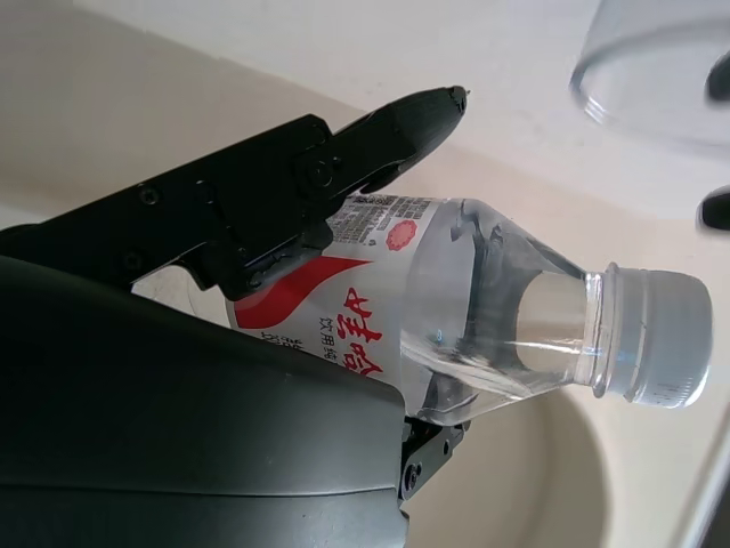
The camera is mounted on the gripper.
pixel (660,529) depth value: 0.60 metres.
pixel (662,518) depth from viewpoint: 0.60 metres.
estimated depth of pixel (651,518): 0.61 metres.
